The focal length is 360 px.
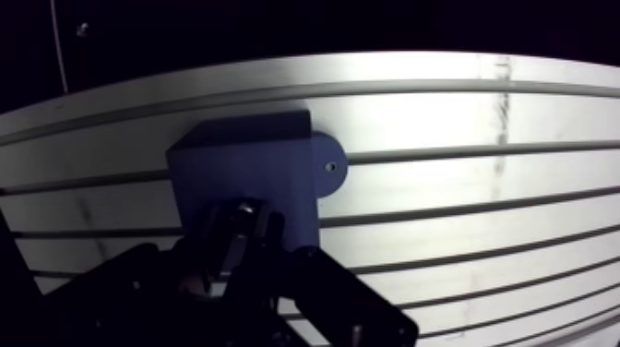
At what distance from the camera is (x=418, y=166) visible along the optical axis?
0.25 m

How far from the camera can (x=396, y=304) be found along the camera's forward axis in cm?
30.7

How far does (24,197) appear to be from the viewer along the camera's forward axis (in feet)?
0.84

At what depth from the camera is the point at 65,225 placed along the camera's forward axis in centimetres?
26.9

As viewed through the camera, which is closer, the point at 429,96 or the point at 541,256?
the point at 429,96

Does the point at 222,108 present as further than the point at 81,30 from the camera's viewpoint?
No

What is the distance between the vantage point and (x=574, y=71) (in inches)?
8.44

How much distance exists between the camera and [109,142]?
0.24 metres

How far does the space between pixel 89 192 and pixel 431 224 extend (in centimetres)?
28.3

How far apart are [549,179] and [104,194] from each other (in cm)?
37.6

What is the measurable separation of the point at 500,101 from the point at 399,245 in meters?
0.14

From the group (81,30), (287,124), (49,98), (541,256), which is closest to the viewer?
(287,124)

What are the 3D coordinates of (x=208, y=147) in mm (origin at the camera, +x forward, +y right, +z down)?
(168, -48, -18)

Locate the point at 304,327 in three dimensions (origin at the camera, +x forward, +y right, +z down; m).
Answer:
(0.313, -0.001, 0.135)

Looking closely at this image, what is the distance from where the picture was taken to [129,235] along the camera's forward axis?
0.916ft

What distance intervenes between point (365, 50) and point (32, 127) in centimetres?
27.8

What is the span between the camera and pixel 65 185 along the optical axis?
25.8 centimetres

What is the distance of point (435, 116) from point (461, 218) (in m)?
0.09

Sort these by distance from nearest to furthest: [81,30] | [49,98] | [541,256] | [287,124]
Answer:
[287,124], [49,98], [541,256], [81,30]

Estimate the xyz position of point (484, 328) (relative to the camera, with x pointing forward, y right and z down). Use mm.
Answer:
(329, 196, 159)

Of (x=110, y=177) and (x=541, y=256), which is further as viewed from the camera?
(x=541, y=256)

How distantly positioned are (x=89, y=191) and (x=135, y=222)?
48mm

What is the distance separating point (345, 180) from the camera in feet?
0.83
